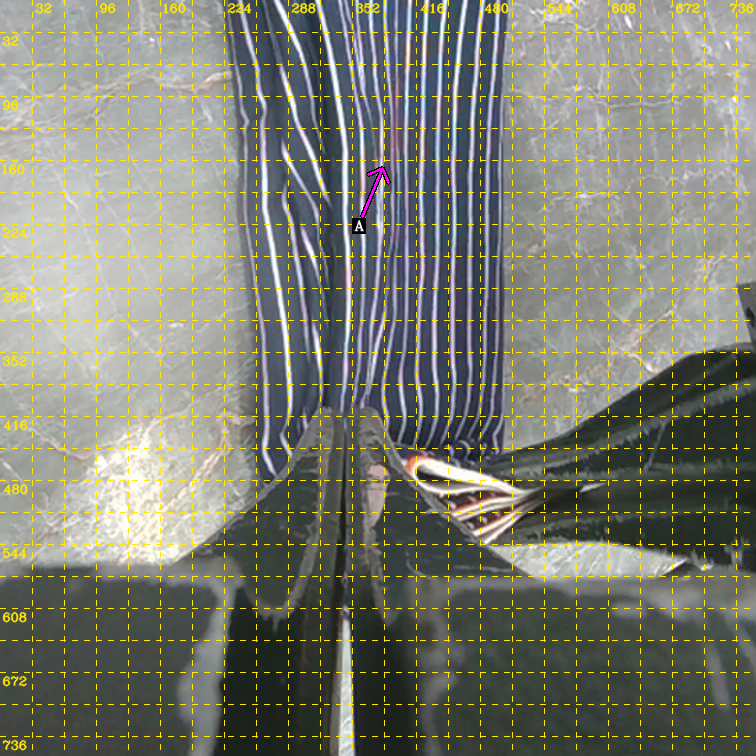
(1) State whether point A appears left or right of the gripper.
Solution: Easy: right.
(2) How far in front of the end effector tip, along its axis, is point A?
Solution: I'd say 10.4 centimeters.
